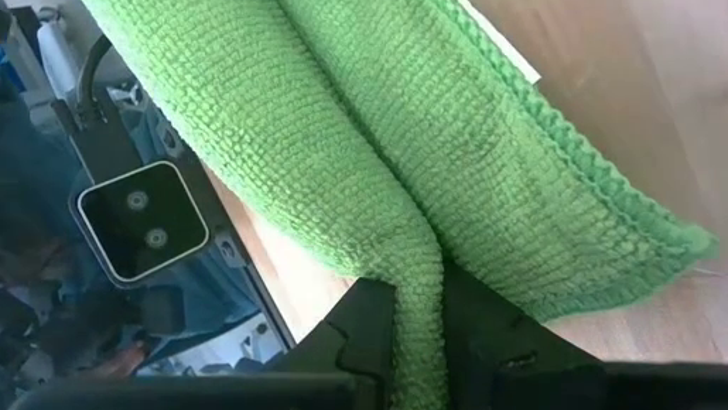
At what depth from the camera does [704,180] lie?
0.070m

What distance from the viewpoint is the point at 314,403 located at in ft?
0.114

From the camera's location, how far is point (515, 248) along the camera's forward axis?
9.0cm

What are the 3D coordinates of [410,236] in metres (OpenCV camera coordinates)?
(0.009, 0.006, 0.093)

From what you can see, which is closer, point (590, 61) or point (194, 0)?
point (590, 61)

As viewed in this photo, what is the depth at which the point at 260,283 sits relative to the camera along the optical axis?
22.0 cm

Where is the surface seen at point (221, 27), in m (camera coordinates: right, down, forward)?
(-0.031, -0.038, 0.097)

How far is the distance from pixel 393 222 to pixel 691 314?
5.5 cm

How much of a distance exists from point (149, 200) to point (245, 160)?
4.99 inches

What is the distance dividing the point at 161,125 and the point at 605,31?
0.194 meters

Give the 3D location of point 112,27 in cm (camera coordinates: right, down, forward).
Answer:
(-5.6, -3.9, 9.9)

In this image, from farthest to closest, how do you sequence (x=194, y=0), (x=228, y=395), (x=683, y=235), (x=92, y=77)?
(x=92, y=77)
(x=194, y=0)
(x=683, y=235)
(x=228, y=395)

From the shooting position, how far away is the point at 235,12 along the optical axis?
3.89 inches

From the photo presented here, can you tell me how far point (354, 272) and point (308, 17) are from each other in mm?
58

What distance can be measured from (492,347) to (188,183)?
0.179 m

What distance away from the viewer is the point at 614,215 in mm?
76

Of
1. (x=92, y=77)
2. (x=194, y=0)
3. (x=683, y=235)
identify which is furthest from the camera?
(x=92, y=77)

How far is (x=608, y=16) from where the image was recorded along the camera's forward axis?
7.0cm

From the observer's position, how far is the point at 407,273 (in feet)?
0.296

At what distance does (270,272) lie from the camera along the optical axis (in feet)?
0.679

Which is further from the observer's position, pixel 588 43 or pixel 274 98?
pixel 274 98

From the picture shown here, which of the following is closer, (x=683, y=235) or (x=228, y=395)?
(x=228, y=395)

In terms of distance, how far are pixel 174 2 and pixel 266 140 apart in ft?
0.118
